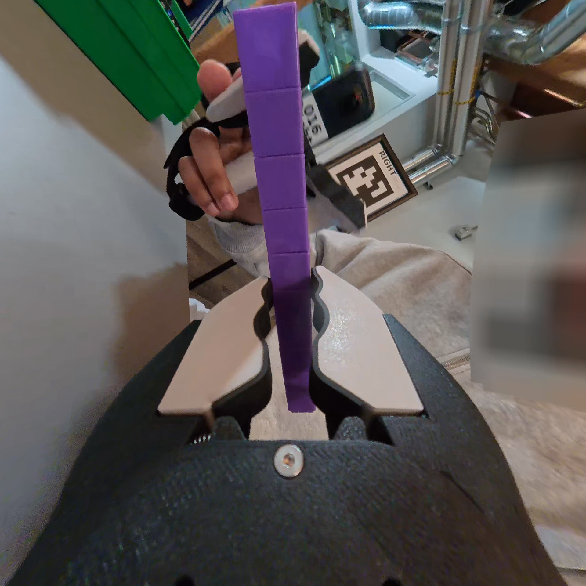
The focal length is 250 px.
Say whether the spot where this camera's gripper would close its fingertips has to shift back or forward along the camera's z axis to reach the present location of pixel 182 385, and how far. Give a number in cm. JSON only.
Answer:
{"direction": "back", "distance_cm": 7.5}

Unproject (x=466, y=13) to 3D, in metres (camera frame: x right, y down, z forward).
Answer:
(1.258, -2.022, 1.779)

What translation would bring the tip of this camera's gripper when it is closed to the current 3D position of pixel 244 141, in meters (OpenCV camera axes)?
(-0.041, -0.122, 0.071)

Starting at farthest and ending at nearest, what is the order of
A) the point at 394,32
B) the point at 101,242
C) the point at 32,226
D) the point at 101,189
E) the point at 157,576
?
the point at 394,32
the point at 101,189
the point at 101,242
the point at 32,226
the point at 157,576

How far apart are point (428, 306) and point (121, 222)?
15.10 inches

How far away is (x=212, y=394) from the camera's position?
0.219 ft

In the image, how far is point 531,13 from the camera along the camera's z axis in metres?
2.188

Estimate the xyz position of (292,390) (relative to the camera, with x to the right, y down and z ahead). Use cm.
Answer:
(0.0, 6.4, 16.0)

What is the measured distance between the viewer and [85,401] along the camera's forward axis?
0.418ft

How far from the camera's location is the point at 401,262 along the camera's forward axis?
0.415m

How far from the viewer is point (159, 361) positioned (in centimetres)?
7.6

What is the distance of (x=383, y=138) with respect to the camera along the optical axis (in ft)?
2.779

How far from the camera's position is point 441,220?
262.4 centimetres

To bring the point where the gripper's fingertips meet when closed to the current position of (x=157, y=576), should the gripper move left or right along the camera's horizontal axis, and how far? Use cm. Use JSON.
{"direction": "left", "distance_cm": 1.9}

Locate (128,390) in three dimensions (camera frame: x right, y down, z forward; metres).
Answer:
(-0.046, 0.027, 0.068)

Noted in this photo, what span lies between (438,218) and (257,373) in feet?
10.308

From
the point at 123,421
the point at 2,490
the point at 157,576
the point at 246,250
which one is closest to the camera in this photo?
the point at 157,576

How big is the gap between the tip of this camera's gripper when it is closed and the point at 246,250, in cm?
21.8

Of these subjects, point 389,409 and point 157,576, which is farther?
point 389,409

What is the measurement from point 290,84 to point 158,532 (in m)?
0.121

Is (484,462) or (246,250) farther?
(246,250)

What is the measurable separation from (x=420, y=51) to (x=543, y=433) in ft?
13.812

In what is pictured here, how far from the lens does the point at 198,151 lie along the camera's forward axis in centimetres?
18.5

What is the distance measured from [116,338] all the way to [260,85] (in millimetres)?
161

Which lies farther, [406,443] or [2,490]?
[2,490]

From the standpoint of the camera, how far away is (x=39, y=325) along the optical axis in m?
0.125
